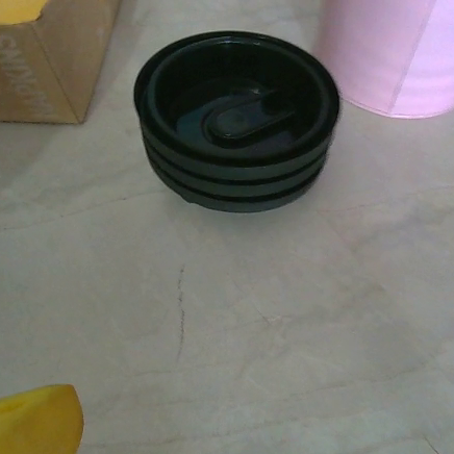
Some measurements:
Which way, and how far, should the hand shift sideways to be centered on the pink cup? (Unit: metres) A rough figure will do. Return JSON. Positive means right.
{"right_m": 0.06}
In the approach direction, what's the distance between the fingertips and the pink cup? (Unit: metres) A rough figure will do. Return JSON.
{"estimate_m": 0.16}
